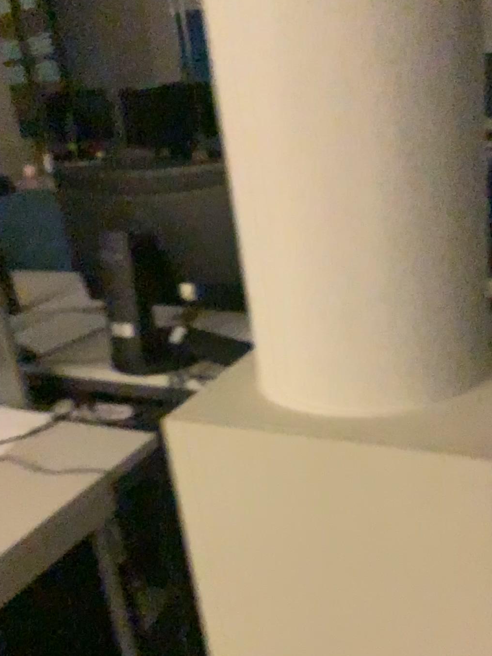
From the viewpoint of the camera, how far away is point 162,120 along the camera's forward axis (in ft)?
16.4

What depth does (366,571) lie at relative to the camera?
103 cm

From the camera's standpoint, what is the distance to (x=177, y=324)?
6.30 ft

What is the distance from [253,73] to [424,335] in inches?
15.1

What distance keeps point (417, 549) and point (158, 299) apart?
3.70ft

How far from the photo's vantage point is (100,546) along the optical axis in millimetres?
1536

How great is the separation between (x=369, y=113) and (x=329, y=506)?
494mm

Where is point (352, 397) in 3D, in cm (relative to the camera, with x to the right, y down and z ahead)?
(14, 9, 103)

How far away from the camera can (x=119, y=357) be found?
2.01 m

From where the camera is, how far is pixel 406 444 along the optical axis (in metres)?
0.95

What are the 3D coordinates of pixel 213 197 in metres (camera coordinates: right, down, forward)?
(-0.07, -0.29, 1.74)

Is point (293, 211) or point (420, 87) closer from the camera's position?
point (420, 87)

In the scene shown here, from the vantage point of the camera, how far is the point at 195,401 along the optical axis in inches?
46.1

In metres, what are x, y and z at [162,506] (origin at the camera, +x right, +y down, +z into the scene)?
(-0.22, 0.47, 2.04)

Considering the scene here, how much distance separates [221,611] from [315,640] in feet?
0.52

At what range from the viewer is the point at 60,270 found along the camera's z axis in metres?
2.94

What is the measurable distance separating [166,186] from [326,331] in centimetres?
91

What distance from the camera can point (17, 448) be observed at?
1.62 metres

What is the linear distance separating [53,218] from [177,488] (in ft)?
6.42
